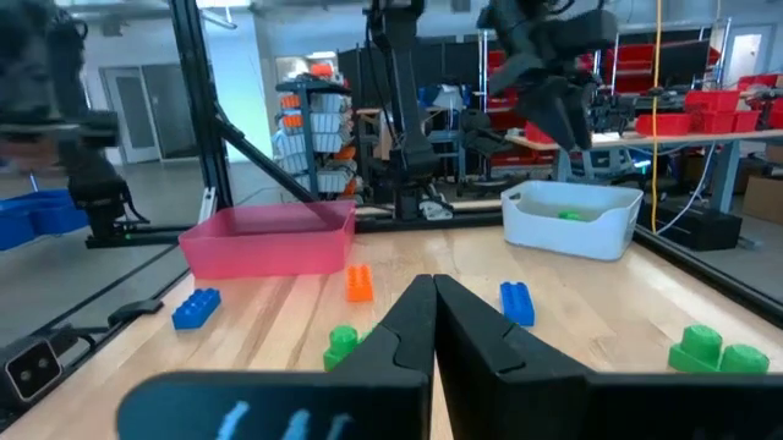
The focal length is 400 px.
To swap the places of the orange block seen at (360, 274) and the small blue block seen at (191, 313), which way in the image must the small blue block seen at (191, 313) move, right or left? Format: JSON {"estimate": "right"}
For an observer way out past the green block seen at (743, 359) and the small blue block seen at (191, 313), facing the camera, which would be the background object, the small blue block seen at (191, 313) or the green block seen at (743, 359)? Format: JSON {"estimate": "the green block"}
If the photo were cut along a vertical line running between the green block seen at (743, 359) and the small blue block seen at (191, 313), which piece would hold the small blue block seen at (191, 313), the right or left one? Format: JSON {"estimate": "left"}
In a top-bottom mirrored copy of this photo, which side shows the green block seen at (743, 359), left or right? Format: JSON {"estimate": "right"}
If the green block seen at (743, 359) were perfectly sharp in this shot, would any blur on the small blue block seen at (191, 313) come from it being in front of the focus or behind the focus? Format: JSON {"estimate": "behind the focus"}
